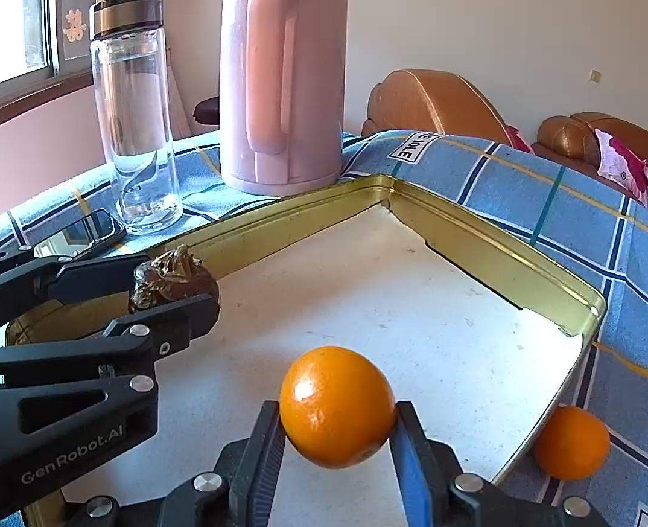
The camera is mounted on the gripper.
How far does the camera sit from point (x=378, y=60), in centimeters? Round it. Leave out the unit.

206

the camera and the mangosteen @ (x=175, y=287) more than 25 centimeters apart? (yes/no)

no

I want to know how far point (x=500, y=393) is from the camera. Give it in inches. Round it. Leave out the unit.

7

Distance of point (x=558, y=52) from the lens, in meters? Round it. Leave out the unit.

1.84

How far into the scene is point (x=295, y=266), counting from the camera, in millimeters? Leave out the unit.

248

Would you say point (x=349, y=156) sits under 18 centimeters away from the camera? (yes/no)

no

